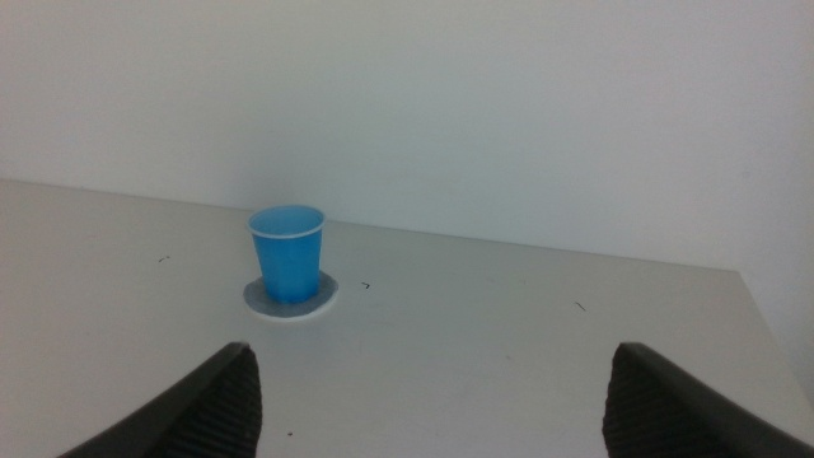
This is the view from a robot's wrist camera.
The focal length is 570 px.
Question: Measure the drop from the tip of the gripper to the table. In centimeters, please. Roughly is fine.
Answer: 22 cm.

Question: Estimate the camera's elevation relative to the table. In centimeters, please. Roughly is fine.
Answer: 30 cm.

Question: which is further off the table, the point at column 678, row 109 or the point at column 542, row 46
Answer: The point at column 542, row 46.

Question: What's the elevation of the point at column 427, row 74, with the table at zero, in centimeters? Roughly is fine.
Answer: 19 cm.

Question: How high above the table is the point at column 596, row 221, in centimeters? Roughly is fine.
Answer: 4 cm.

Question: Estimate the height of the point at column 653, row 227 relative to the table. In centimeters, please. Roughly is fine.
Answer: 4 cm.

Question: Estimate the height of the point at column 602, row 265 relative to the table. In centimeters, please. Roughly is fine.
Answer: 0 cm.

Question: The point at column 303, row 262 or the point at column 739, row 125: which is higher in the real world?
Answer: The point at column 739, row 125.

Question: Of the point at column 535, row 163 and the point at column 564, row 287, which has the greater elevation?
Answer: The point at column 535, row 163.

